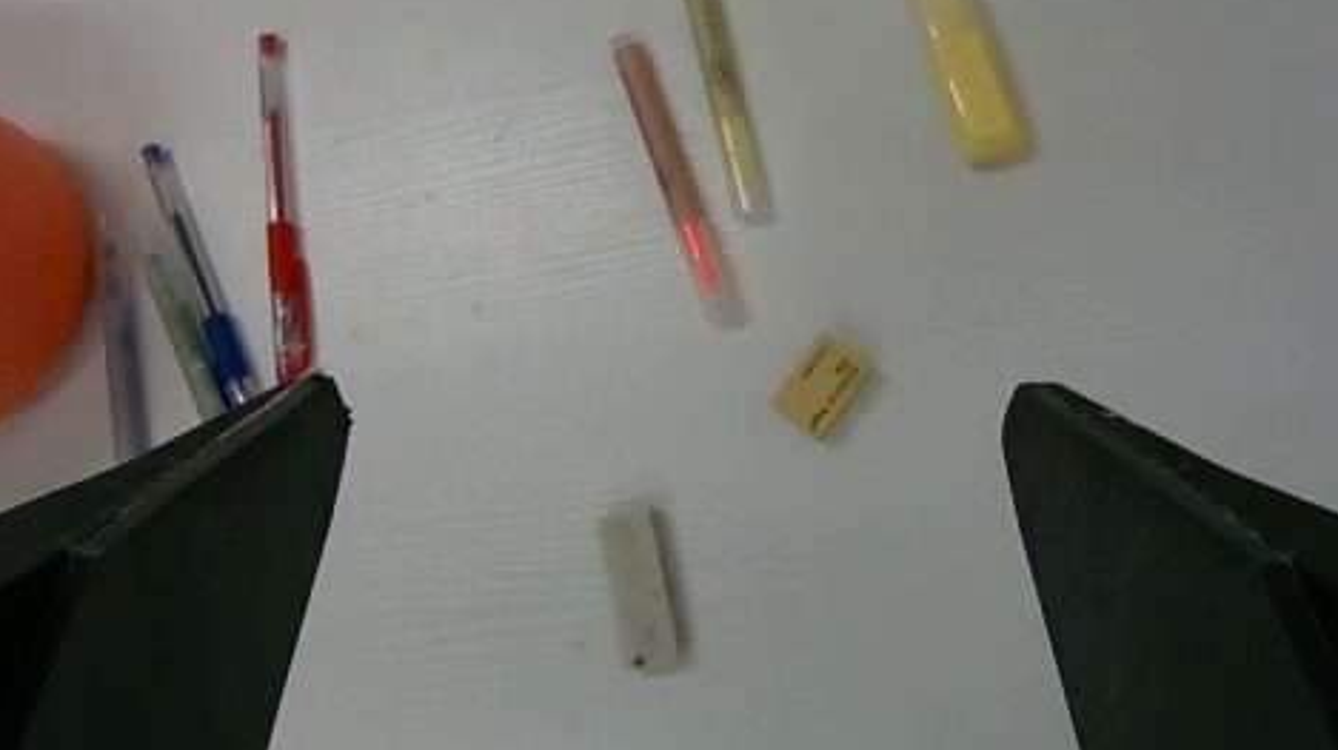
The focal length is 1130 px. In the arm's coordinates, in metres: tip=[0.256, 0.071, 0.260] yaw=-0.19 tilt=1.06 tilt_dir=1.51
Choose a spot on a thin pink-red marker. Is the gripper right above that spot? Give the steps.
Thin pink-red marker: at (677, 175)
Spot straight below the gripper: (837, 444)
Offset right in the image ≈ -0.056 m
Offset up in the image ≈ 0.099 m
Image right, in the arm's axes = (cos(yaw), sin(yaw)) = (cos(-0.19), sin(-0.19)) = (0.982, -0.189)
Image up, in the arm's axes = (-sin(yaw), cos(yaw)) = (0.189, 0.982)
Move = offset right × image right + offset up × image up = -0.056 × (0.982, -0.189) + 0.099 × (0.189, 0.982) = (-0.036, 0.108) m
Goal = tip + move = (0.256, 0.071) + (-0.036, 0.108) = (0.220, 0.179) m
Distance to move = √((-0.036)² + 0.108²) = 0.114 m
Lined up (within 0.02 m)? 0.114 ≥ 0.02, so no
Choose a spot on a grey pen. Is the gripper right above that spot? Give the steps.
Grey pen: at (121, 366)
Spot straight below the gripper: (837, 444)
Offset right in the image ≈ -0.292 m
Offset up in the image ≈ 0.032 m
Image right, in the arm's axes = (cos(yaw), sin(yaw)) = (cos(-0.19), sin(-0.19)) = (0.982, -0.189)
Image up, in the arm's axes = (-sin(yaw), cos(yaw)) = (0.189, 0.982)
Move = offset right × image right + offset up × image up = -0.292 × (0.982, -0.189) + 0.032 × (0.189, 0.982) = (-0.281, 0.087) m
Goal = tip + move = (0.256, 0.071) + (-0.281, 0.087) = (-0.025, 0.158) m
Distance to move = √((-0.281)² + 0.087²) = 0.294 m
Lined up (within 0.02 m)? 0.294 ≥ 0.02, so no
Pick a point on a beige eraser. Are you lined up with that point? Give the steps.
Beige eraser: at (820, 383)
Spot straight below the gripper: (837, 444)
Offset right in the image ≈ -0.004 m
Offset up in the image ≈ 0.021 m
Image right, in the arm's axes = (cos(yaw), sin(yaw)) = (cos(-0.19), sin(-0.19)) = (0.982, -0.189)
Image up, in the arm's axes = (-sin(yaw), cos(yaw)) = (0.189, 0.982)
Move = offset right × image right + offset up × image up = -0.004 × (0.982, -0.189) + 0.021 × (0.189, 0.982) = (0.000, 0.021) m
Goal = tip + move = (0.256, 0.071) + (0.000, 0.021) = (0.256, 0.092) m
Distance to move = √(0.000² + 0.021²) = 0.021 m
Lined up (within 0.02 m)? 0.021 ≥ 0.02, so no
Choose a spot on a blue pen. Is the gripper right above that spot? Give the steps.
Blue pen: at (195, 269)
Spot straight below the gripper: (837, 444)
Offset right in the image ≈ -0.261 m
Offset up in the image ≈ 0.072 m
Image right, in the arm's axes = (cos(yaw), sin(yaw)) = (cos(-0.19), sin(-0.19)) = (0.982, -0.189)
Image up, in the arm's axes = (-sin(yaw), cos(yaw)) = (0.189, 0.982)
Move = offset right × image right + offset up × image up = -0.261 × (0.982, -0.189) + 0.072 × (0.189, 0.982) = (-0.243, 0.120) m
Goal = tip + move = (0.256, 0.071) + (-0.243, 0.120) = (0.013, 0.191) m
Distance to move = √((-0.243)² + 0.120²) = 0.271 m
Lined up (within 0.02 m)? 0.271 ≥ 0.02, so no
